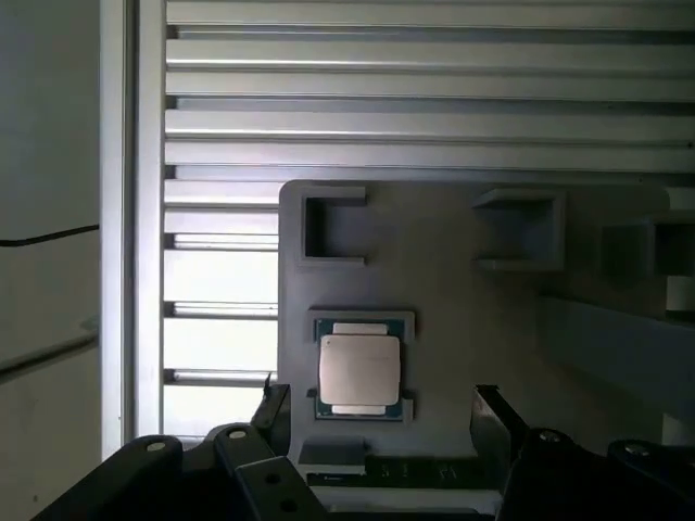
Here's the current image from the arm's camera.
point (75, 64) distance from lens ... 108.3 cm.
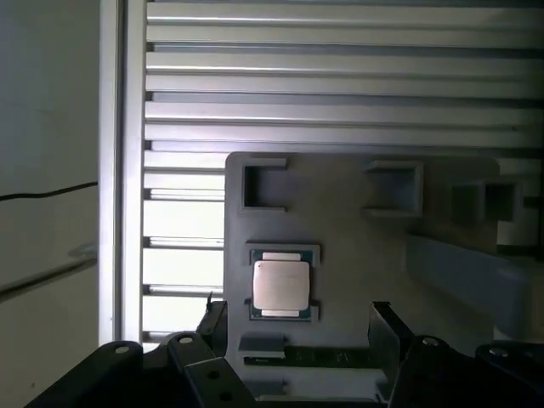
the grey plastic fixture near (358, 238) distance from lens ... 26.6 cm.
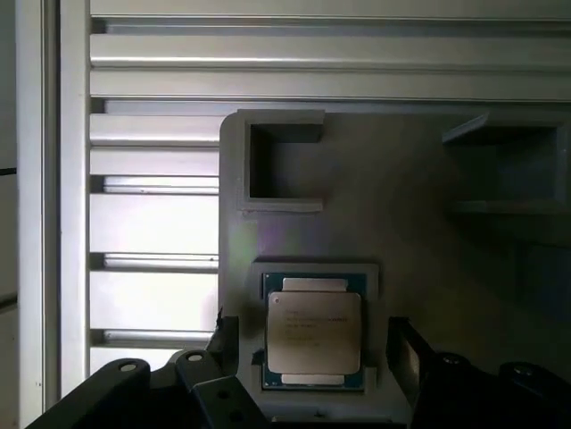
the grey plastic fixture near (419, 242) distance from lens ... 17.0 cm.
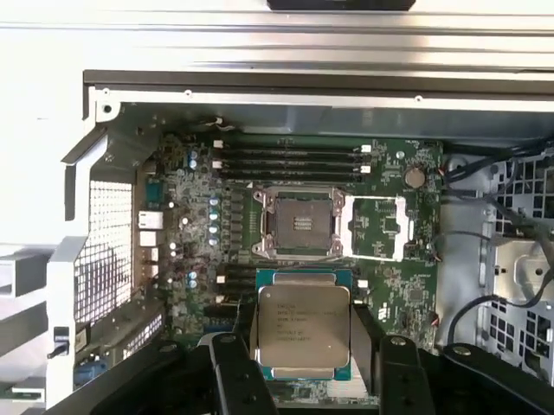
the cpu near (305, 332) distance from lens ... 16.2 cm.
